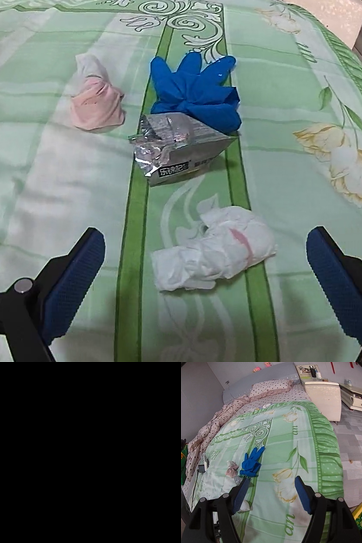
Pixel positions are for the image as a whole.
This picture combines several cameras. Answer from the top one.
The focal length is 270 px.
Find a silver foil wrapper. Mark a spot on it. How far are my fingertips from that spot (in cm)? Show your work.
Where the fingertips would meet: pixel (206, 225), depth ≈ 13.1 cm
Silver foil wrapper: pixel (177, 149), depth ≈ 20.7 cm
Forward = object depth − fingertip depth = 20.7 − 13.1 = 7.6 cm
Right of the fingertips ≈ -2.2 cm
Down from the fingertips ≈ -3.9 cm
Straight-line distance = √(forward² + right² + down²) = √(7.6² + (-2.2)² + (-3.9)²) = 8.8 cm
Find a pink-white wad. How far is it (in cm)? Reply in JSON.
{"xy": [94, 99], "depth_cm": 21.9}
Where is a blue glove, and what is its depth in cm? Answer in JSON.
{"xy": [195, 92], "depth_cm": 26.6}
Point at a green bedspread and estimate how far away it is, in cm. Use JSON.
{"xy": [9, 155], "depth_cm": 19.7}
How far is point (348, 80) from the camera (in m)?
0.381
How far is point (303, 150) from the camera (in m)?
0.266
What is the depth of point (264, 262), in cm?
18.1
